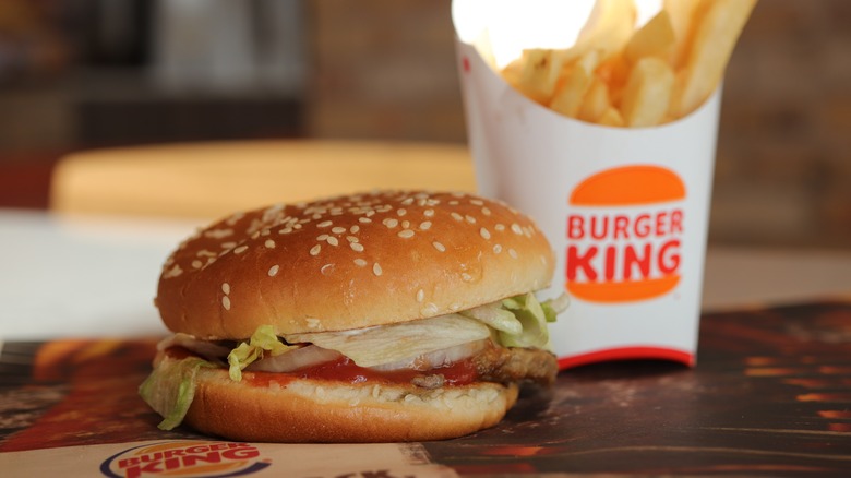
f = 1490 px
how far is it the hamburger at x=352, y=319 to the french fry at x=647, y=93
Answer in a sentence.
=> A string stretched from the hamburger at x=352, y=319 to the french fry at x=647, y=93 would measure 11.7 cm.
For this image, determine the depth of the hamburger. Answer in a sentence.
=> The distance between the lens and the hamburger is 37.3 cm.
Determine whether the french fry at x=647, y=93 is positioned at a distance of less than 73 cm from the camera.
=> yes
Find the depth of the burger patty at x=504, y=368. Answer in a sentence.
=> From where the picture was taken, the burger patty at x=504, y=368 is about 39.9 cm away.
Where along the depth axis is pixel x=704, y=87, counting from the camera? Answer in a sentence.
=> The camera is separated from pixel x=704, y=87 by 44.4 cm.
